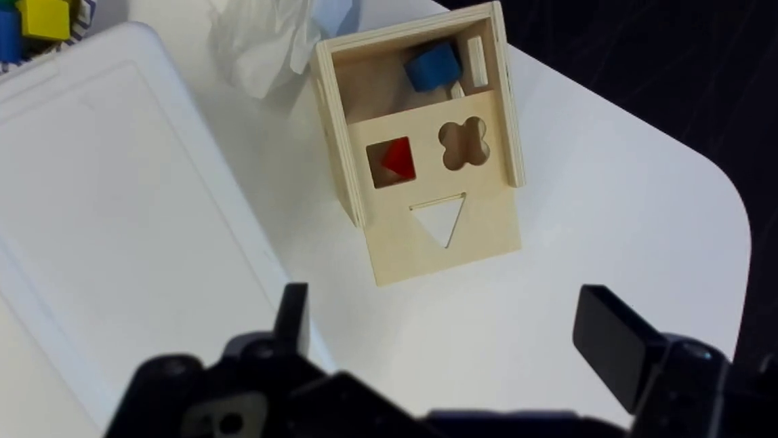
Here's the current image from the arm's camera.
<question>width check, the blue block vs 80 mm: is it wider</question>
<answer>no</answer>
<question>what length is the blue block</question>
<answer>around 48 mm</answer>
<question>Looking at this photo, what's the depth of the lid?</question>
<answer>The camera is 395 mm from the lid.</answer>
